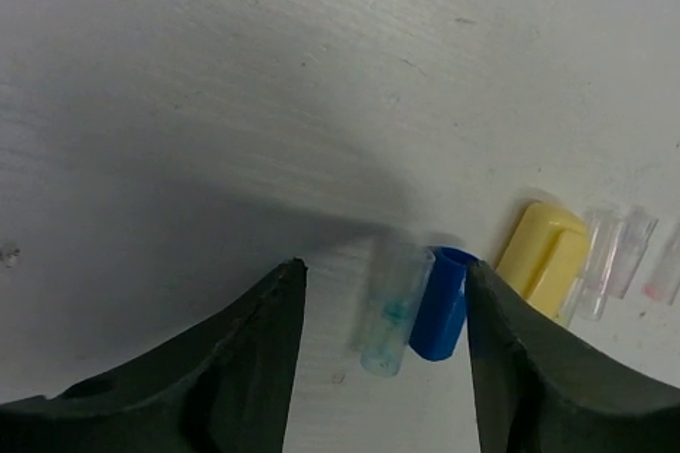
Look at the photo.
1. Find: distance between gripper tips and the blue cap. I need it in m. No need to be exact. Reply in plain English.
0.02 m.
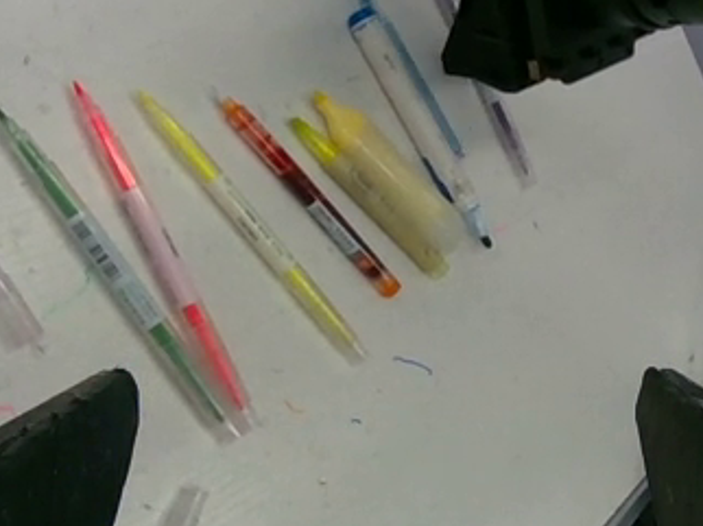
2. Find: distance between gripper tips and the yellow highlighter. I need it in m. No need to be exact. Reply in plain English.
0.26 m.
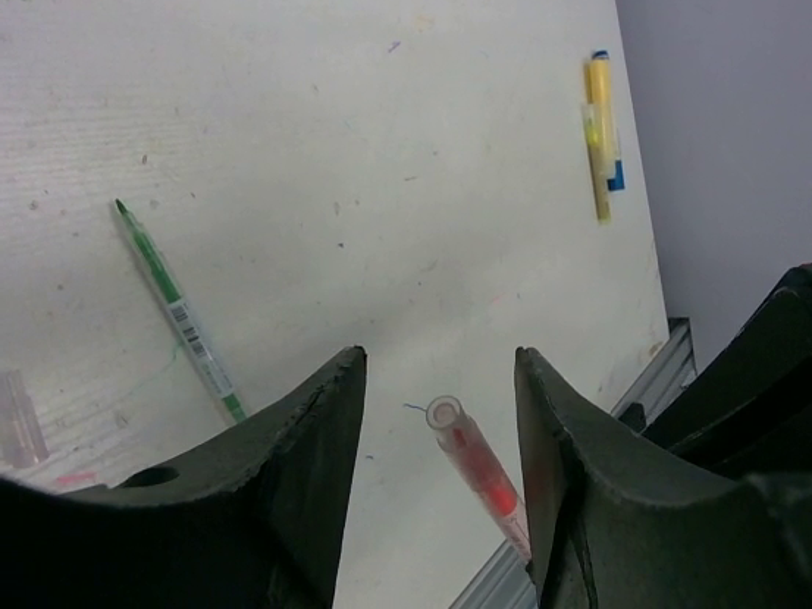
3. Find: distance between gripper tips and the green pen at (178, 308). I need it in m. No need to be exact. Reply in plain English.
0.15 m.
